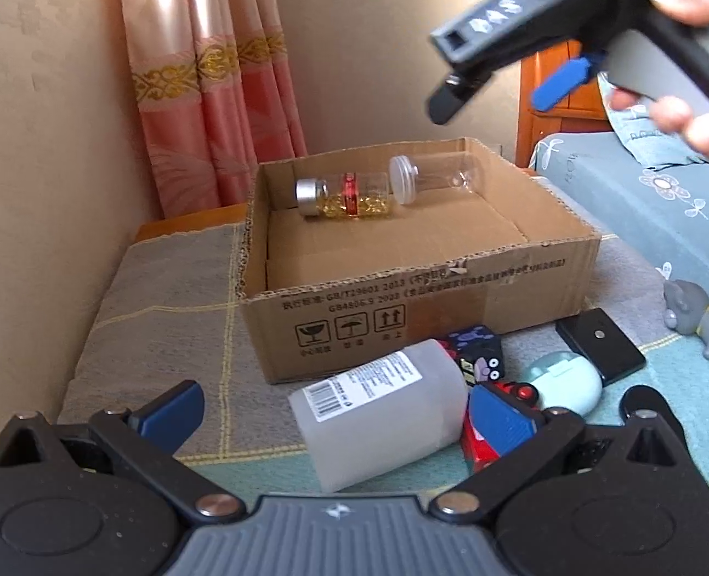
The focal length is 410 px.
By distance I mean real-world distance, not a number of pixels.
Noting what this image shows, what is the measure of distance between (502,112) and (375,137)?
1.407 ft

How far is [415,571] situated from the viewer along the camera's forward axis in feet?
0.148

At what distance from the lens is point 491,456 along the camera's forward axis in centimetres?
19.0

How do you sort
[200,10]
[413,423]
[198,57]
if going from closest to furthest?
[413,423], [200,10], [198,57]

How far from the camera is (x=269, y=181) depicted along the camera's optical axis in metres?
0.430

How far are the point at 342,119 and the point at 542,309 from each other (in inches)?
38.16

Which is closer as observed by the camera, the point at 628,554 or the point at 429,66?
the point at 628,554

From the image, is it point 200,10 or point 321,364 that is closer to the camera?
point 321,364

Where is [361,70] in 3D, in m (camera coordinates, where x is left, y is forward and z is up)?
(-0.025, 1.023, 0.604)

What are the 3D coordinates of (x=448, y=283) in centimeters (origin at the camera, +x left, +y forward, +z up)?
(-5.7, 24.4, 0.3)

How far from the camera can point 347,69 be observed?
3.324 ft

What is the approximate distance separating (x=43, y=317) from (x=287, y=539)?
328 mm

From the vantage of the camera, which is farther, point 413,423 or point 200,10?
point 200,10

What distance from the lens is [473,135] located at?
47.23 inches

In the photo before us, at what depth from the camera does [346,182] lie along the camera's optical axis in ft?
1.312

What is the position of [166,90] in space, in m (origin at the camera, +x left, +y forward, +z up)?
(0.250, 0.462, 0.267)

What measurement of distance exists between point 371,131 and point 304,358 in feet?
3.325

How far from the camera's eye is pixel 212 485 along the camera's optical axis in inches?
2.54

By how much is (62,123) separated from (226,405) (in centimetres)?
32.8

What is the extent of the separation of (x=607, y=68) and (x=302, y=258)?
0.286 meters

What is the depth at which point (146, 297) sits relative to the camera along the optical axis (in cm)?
35.1

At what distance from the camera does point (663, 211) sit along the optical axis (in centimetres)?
66.2

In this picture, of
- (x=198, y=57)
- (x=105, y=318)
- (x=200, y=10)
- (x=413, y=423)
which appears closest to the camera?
(x=413, y=423)
